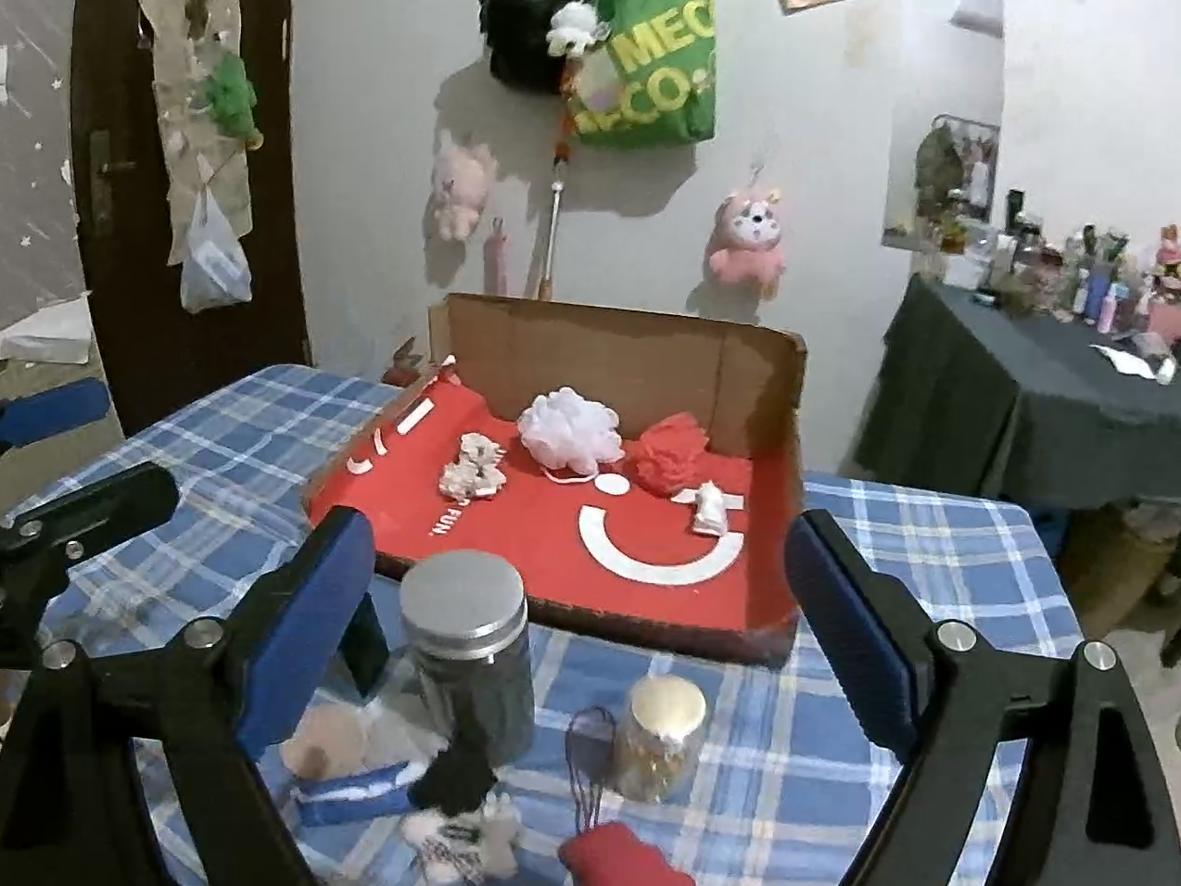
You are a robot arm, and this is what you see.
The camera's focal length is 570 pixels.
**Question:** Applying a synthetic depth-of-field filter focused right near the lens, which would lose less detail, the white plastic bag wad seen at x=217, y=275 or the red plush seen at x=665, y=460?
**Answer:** The red plush

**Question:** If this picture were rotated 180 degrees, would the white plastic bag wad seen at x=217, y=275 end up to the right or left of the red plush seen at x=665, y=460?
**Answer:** Right

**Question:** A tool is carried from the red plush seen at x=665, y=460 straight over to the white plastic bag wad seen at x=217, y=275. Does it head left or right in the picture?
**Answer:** Left

